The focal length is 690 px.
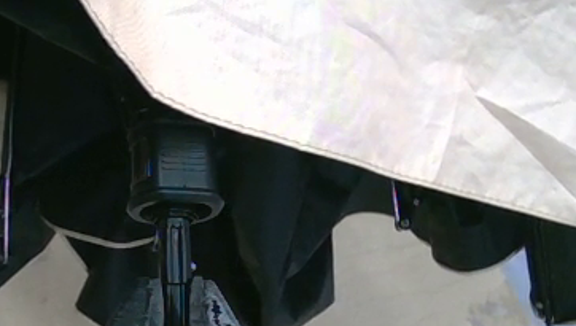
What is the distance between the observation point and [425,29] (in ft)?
0.64

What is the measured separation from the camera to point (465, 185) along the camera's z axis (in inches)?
7.42

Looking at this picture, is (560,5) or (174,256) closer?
(174,256)

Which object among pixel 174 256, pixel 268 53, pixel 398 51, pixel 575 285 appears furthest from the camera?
pixel 575 285

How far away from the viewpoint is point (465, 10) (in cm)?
20.3

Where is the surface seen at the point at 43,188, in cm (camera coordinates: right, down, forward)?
(-6.8, 0.7, 18.6)

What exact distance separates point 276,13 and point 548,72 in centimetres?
9.4

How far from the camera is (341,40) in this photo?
0.17 metres

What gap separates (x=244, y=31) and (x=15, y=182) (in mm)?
77

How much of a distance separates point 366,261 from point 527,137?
396 millimetres

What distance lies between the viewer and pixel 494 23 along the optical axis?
208mm

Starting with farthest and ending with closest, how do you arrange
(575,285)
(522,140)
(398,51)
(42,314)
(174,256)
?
(42,314) > (575,285) > (522,140) > (398,51) > (174,256)

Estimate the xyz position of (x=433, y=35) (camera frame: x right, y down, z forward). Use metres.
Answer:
(0.038, -0.034, 0.196)

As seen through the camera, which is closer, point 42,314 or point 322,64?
point 322,64

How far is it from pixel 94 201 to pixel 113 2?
0.07 m

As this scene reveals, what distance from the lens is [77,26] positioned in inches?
5.42

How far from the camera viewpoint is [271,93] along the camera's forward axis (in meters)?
0.15

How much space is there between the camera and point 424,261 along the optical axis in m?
0.63

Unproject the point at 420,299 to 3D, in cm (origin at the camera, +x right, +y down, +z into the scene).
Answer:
(11.2, 11.8, 61.0)

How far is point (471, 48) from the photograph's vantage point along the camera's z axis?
0.20m

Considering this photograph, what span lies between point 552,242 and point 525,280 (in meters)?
0.45

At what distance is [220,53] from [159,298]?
0.179 ft

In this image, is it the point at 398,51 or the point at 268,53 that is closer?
the point at 268,53
